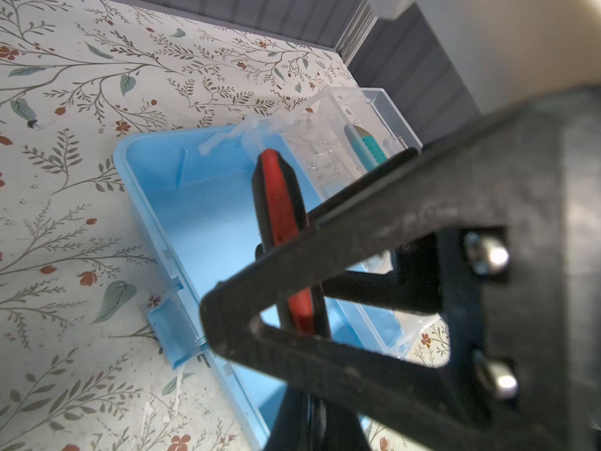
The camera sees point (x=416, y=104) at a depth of 57.2 centimetres.
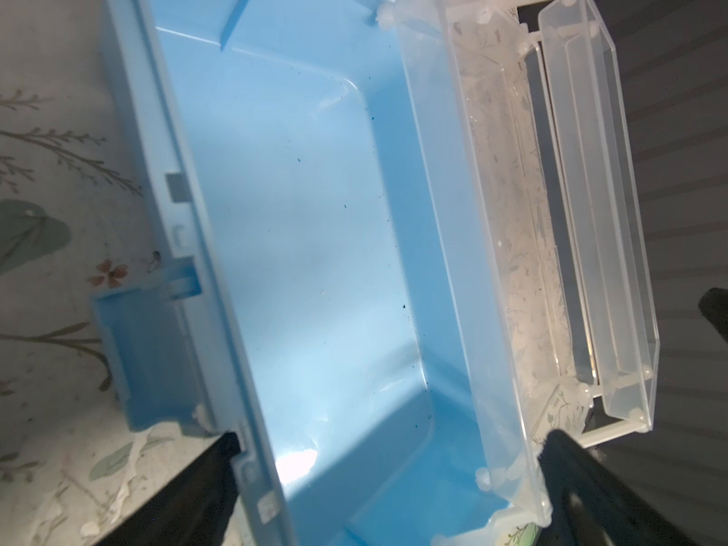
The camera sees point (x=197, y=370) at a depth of 7.7 centimetres.
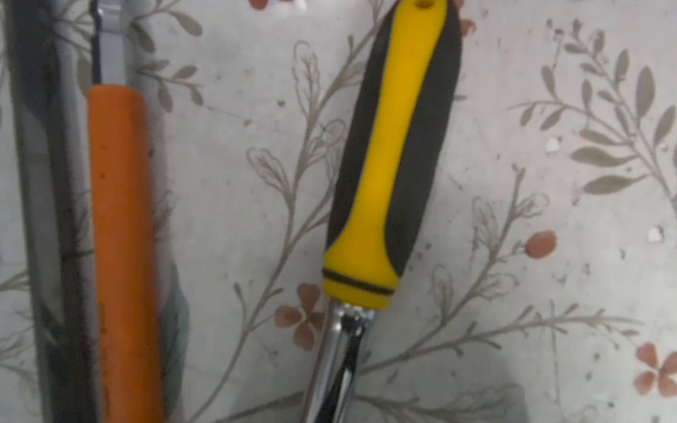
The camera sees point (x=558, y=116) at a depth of 9.9 centimetres.
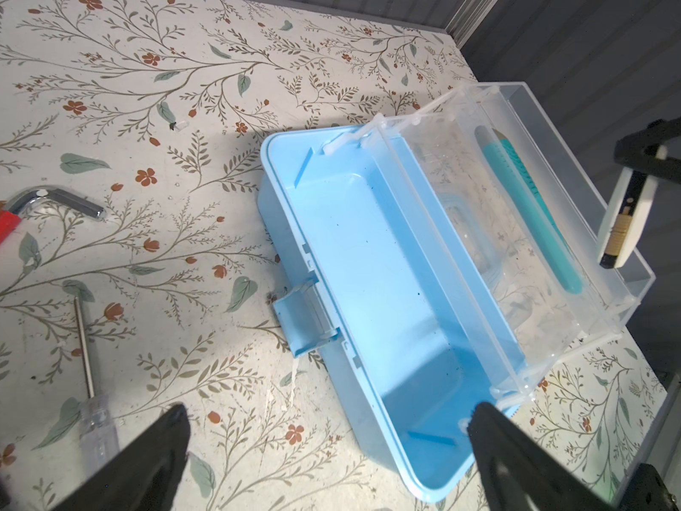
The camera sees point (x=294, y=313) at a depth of 23.1 centimetres.
